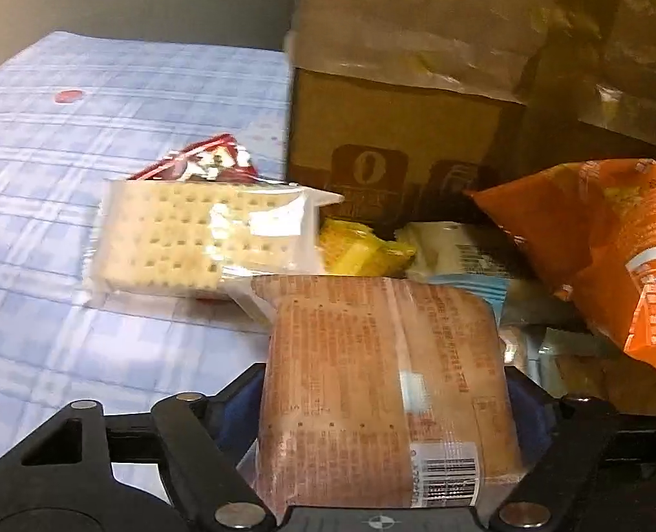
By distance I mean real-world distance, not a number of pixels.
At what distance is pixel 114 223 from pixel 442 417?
6.76 inches

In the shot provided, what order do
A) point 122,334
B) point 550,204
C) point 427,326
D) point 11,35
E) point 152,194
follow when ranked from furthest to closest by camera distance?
point 11,35 → point 152,194 → point 122,334 → point 550,204 → point 427,326

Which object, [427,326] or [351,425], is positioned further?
[427,326]

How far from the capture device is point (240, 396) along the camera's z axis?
117 mm

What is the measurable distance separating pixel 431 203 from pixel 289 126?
0.248 feet

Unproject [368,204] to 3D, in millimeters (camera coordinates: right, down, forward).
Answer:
(19, -29, 228)

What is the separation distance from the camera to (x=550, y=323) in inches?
7.82

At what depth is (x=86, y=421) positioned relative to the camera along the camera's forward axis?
0.279 feet

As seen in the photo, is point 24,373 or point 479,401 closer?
point 479,401

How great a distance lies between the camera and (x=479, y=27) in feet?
0.542

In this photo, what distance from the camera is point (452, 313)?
0.442 feet

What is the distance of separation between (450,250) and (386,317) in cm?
8.9

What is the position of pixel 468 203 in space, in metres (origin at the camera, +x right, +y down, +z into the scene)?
(0.067, -0.030, 0.225)

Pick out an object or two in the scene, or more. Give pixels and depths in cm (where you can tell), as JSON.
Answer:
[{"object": "clear cracker pack", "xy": [186, 239]}, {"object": "brown biscuit pack", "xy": [383, 378], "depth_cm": 11.8}, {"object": "red packet", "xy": [199, 161], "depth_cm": 24.7}, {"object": "orange bag", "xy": [651, 255]}, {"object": "tall cardboard box", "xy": [522, 16], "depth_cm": 15.9}, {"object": "yellow packet", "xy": [360, 248], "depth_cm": 22.1}]

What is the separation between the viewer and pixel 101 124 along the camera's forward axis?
312 mm

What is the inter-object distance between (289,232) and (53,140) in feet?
0.689

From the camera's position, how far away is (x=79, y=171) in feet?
0.876

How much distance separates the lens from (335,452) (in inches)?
4.09
